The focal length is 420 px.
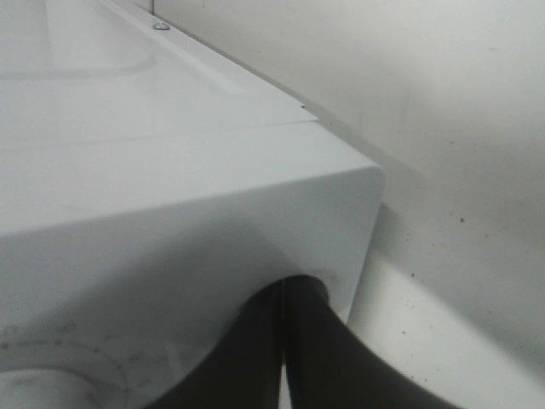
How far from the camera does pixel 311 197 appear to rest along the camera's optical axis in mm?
98

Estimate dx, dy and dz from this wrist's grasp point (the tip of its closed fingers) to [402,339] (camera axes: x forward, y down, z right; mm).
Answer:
(12, 15, 40)

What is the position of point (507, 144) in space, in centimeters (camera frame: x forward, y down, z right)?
(10.0, -1.1, 5.5)

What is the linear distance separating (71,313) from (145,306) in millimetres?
13

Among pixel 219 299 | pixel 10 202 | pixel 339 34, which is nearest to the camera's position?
pixel 10 202

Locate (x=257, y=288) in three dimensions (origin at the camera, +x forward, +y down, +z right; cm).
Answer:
(10.0, 2.3, -0.4)

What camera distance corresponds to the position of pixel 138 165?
0.088 metres

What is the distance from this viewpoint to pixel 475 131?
10.7 cm

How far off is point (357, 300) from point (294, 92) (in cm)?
8.3

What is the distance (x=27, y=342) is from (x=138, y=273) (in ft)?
0.067

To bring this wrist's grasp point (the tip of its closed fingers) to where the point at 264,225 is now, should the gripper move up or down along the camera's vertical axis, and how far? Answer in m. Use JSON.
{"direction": "up", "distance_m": 0.023}

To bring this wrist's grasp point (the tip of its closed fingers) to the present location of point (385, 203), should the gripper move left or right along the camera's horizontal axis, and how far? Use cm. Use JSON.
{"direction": "right", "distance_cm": 3.5}

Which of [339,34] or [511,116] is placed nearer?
[511,116]

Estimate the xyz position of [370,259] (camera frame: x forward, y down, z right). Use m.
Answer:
(0.142, 0.023, 0.033)

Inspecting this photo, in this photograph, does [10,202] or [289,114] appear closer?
[10,202]

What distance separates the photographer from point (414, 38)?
12.0cm

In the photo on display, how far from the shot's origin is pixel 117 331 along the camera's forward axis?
82 mm

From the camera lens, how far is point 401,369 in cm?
13.5

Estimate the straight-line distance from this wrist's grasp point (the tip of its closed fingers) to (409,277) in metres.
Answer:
0.042

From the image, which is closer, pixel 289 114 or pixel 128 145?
pixel 128 145

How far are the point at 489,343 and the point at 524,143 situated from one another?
0.050 metres

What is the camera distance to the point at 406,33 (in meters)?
0.122

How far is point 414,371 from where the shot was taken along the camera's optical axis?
130 mm

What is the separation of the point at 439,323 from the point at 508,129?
56mm

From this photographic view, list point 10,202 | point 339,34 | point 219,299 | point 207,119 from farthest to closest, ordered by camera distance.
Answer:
point 339,34
point 207,119
point 219,299
point 10,202

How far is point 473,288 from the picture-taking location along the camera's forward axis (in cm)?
11.1

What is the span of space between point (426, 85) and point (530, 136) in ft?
0.103
